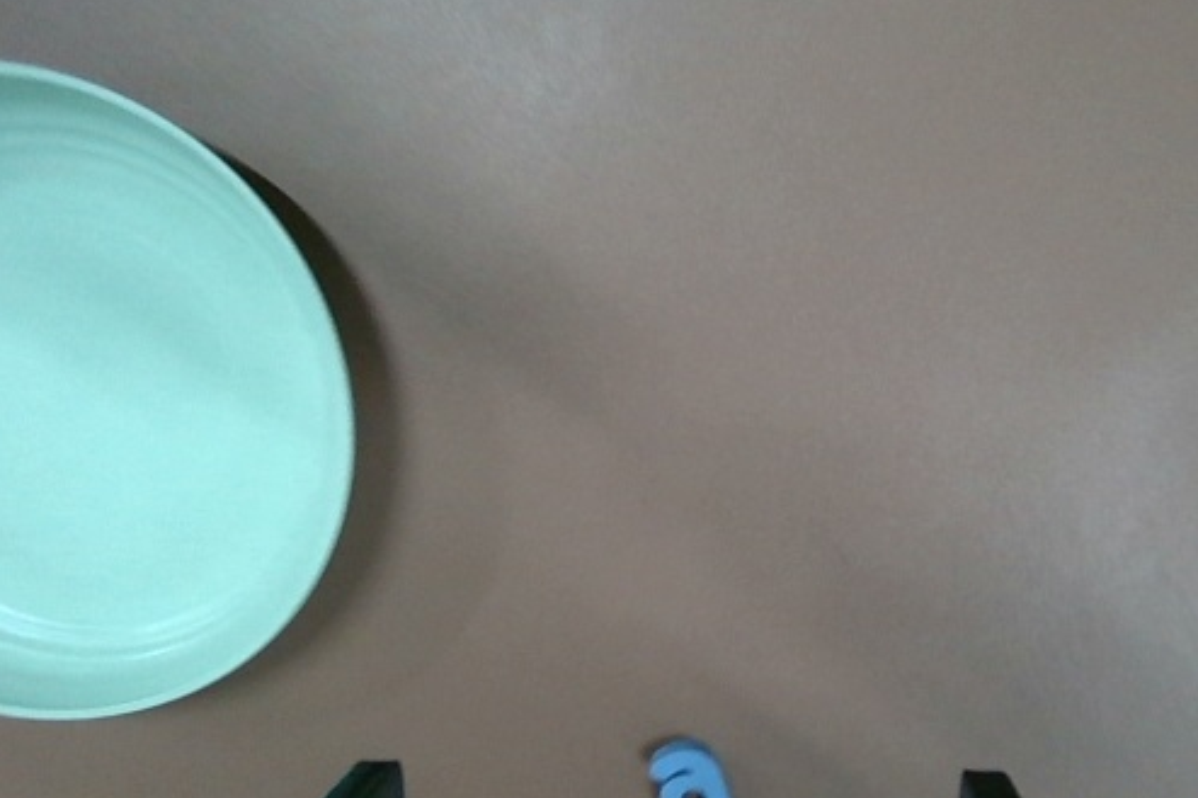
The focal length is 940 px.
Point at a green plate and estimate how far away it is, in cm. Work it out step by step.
Pixel: (156, 399)
Endpoints: (156, 115), (156, 704)
Size in the image = 704 - 115 = 589 px
True size ≈ 18.1 cm
Depth = focal length · true size / size in the image = 940 · 18.1 / 589 = 28.9 cm
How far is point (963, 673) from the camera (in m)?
0.334
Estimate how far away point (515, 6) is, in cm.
28.8
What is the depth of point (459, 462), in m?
0.313
